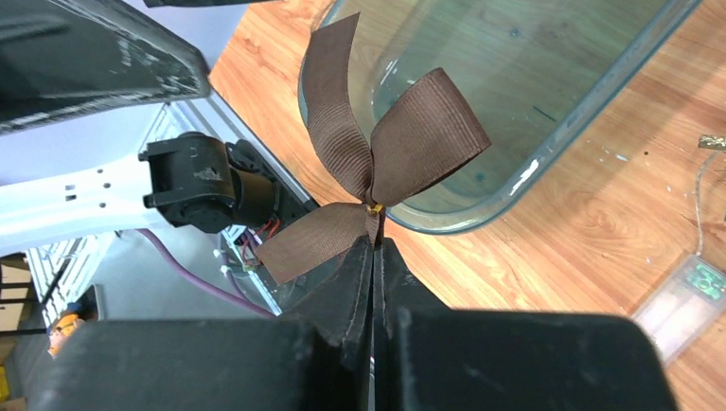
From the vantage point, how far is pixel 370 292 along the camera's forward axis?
0.095 metres

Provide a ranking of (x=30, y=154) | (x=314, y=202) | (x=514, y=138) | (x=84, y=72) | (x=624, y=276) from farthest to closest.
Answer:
1. (x=30, y=154)
2. (x=314, y=202)
3. (x=514, y=138)
4. (x=624, y=276)
5. (x=84, y=72)

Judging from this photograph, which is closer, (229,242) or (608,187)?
(608,187)

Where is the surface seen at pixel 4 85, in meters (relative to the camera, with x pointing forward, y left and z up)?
(0.119, 0.105, 0.035)

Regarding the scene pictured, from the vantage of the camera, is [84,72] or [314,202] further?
[314,202]

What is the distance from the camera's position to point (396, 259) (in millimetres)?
117

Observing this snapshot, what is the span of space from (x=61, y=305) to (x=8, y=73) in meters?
0.841

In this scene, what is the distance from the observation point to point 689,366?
0.268 meters

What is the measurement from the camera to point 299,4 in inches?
20.83

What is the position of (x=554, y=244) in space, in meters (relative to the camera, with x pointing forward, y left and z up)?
(0.324, -0.155, -0.032)

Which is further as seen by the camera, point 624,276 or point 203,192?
point 203,192

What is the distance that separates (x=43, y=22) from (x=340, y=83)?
7.6cm

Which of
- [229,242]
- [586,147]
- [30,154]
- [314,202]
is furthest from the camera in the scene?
[30,154]

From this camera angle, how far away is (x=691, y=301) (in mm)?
261

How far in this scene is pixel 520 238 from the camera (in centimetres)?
33.9

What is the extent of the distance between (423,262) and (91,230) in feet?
0.995

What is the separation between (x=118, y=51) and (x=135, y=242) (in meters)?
0.648

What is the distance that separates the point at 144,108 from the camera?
2.145 ft

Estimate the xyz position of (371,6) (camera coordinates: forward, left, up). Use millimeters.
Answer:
(460, -10, 229)

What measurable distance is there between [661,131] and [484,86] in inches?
5.76

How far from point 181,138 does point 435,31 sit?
27.3 centimetres

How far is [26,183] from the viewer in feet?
1.181

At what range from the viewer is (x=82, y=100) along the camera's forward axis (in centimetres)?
12.0
